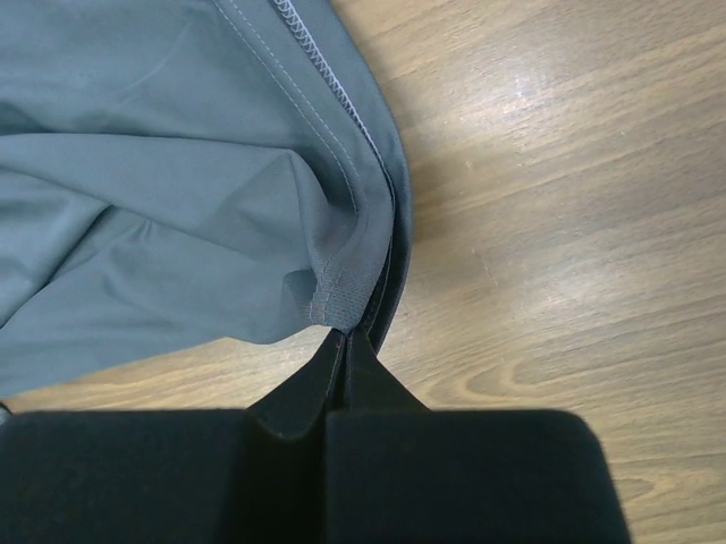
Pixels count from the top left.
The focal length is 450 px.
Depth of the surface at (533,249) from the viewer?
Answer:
About 20.6 cm.
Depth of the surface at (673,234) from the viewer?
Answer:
About 19.3 cm.
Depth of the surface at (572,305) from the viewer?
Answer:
About 20.9 cm.
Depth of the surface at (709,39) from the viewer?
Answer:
About 17.3 cm.
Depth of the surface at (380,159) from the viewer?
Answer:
About 20.0 cm.
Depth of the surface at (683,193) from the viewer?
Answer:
About 18.8 cm.
